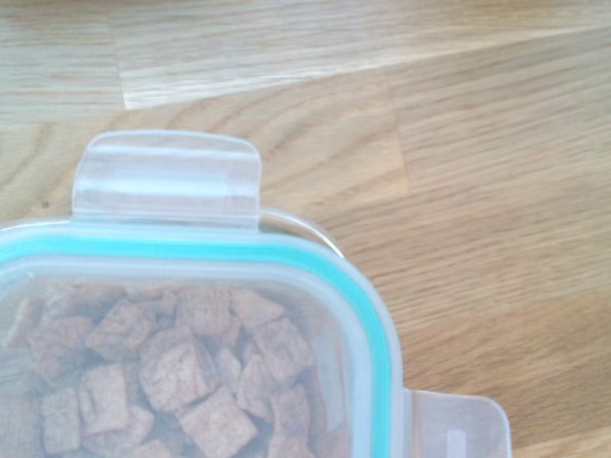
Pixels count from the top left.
### Depth estimate for the surface at (448, 117), please. Roughly is fine.
about 0.23 m

### Tell me how far into the scene the surface at (119, 57) sits, measured from the camera. Roughly is fine.
about 0.22 m

### What's the z-distance of the surface at (95, 41) from the camera? Roughly is fine.
about 0.22 m

### What depth does the camera see the surface at (373, 314) at? Roughly is fine.
about 0.22 m

### camera to the surface at (504, 407) distance pls
Roughly is fine.
about 0.22 m

